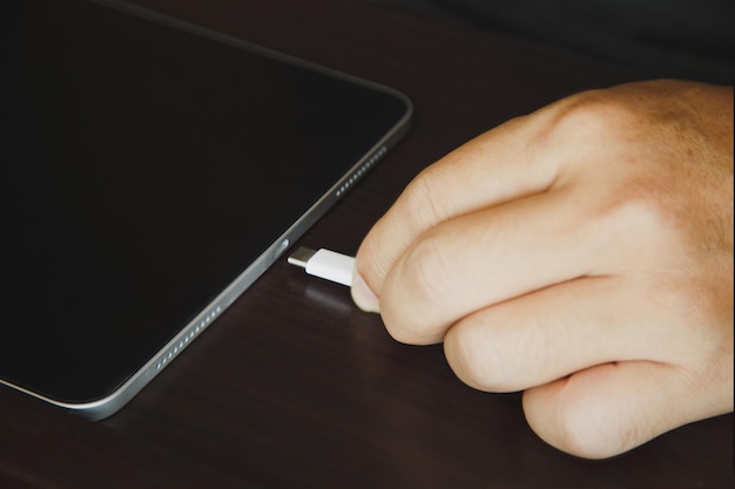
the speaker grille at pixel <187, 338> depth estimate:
48.1 cm
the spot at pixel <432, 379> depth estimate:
47.6 cm
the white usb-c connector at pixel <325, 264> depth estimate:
51.4 cm
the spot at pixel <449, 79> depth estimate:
63.7 cm
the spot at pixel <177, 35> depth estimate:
63.9 cm
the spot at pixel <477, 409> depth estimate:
46.7 cm
